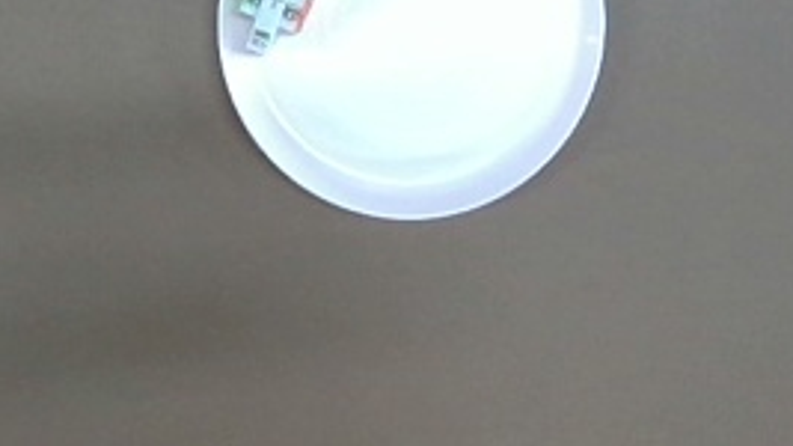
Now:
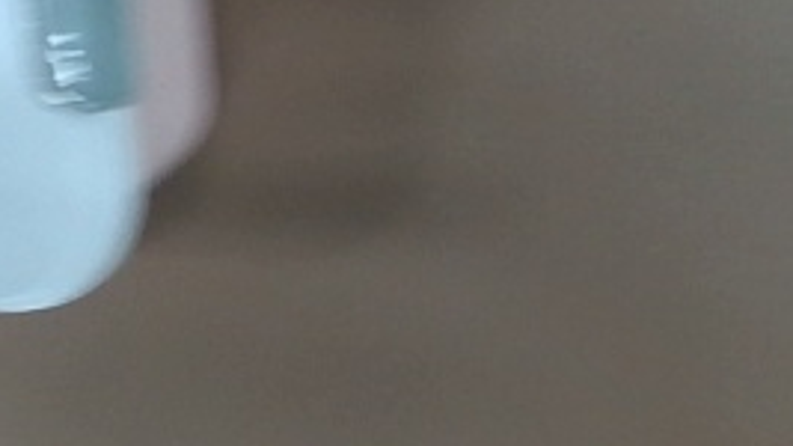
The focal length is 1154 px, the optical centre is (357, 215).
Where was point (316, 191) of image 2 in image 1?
out of view
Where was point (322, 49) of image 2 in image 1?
out of view
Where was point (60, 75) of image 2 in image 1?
out of view
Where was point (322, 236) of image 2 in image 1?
out of view
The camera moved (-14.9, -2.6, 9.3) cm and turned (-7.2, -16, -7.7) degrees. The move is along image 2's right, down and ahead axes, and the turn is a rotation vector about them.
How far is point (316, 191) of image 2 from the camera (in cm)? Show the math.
In image 1: out of view, so can't triangulate
Depth by eye: about 57.5 cm
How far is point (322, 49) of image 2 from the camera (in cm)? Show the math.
In image 1: out of view, so can't triangulate
Depth by eye: about 55.2 cm
